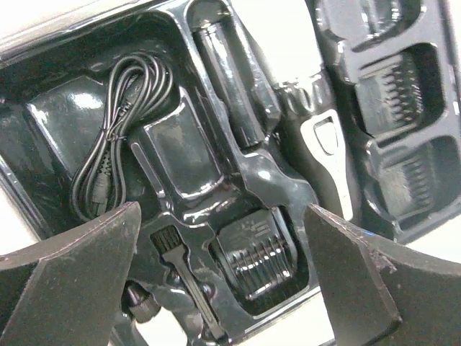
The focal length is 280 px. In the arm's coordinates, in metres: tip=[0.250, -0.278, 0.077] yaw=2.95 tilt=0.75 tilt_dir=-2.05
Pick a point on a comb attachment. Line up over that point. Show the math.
Comb attachment: at (256, 256)
Going straight down, the gripper lands at: (213, 199)
Offset right in the image ≈ 0.025 m
Offset up in the image ≈ -0.035 m
Image right, in the arm's axes = (cos(yaw), sin(yaw)) = (cos(2.95), sin(2.95)) = (-0.982, 0.190)
Image up, in the arm's axes = (-sin(yaw), cos(yaw)) = (-0.190, -0.982)
Move = offset right * image right + offset up * image up = 0.025 * (-0.982, 0.190) + (-0.035) * (-0.190, -0.982) = (-0.018, 0.039) m
Goal = tip + move = (0.250, -0.278) + (-0.018, 0.039) = (0.232, -0.239) m
Distance to move = sqrt((-0.018)^2 + 0.039^2) = 0.043 m
Lined up before the move (within 0.02 m)? 0.043 >= 0.02, so no
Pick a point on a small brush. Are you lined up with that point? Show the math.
Small brush: at (184, 274)
Going straight down, the gripper lands at: (213, 199)
Offset right in the image ≈ -0.020 m
Offset up in the image ≈ -0.040 m
Image right, in the arm's axes = (cos(yaw), sin(yaw)) = (cos(2.95), sin(2.95)) = (-0.982, 0.190)
Image up, in the arm's axes = (-sin(yaw), cos(yaw)) = (-0.190, -0.982)
Move = offset right * image right + offset up * image up = -0.020 * (-0.982, 0.190) + (-0.040) * (-0.190, -0.982) = (0.027, 0.035) m
Goal = tip + move = (0.250, -0.278) + (0.027, 0.035) = (0.277, -0.243) m
Distance to move = sqrt(0.027^2 + 0.035^2) = 0.044 m
Lined up (within 0.02 m)? 0.044 >= 0.02, so no
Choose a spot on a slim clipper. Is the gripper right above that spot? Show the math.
Slim clipper: at (328, 169)
Going straight down, the gripper lands at: (213, 199)
Offset right in the image ≈ 0.068 m
Offset up in the image ≈ 0.018 m
Image right, in the arm's axes = (cos(yaw), sin(yaw)) = (cos(2.95), sin(2.95)) = (-0.982, 0.190)
Image up, in the arm's axes = (-sin(yaw), cos(yaw)) = (-0.190, -0.982)
Move = offset right * image right + offset up * image up = 0.068 * (-0.982, 0.190) + 0.018 * (-0.190, -0.982) = (-0.070, -0.005) m
Goal = tip + move = (0.250, -0.278) + (-0.070, -0.005) = (0.180, -0.283) m
Distance to move = sqrt((-0.070)^2 + (-0.005)^2) = 0.070 m
Lined up (within 0.02 m)? 0.070 >= 0.02, so no
